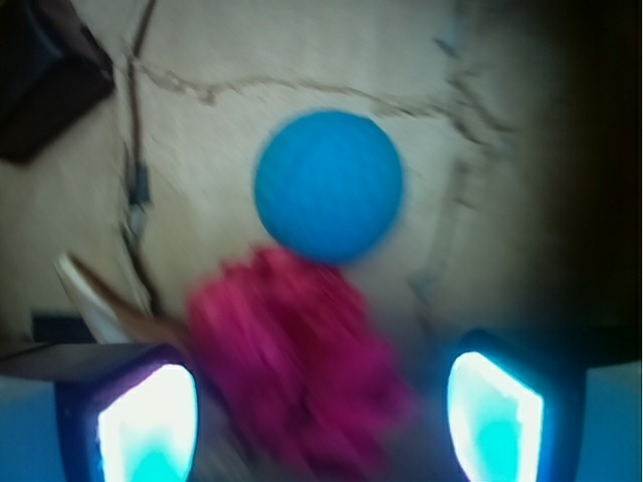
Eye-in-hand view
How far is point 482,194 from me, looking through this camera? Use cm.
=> 10.6 cm
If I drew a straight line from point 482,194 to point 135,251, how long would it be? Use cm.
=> 11.9 cm
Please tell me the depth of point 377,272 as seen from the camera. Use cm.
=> 11.1 cm
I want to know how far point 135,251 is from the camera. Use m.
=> 0.113 m
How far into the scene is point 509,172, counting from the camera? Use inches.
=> 4.1 in
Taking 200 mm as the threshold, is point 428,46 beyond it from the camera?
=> no
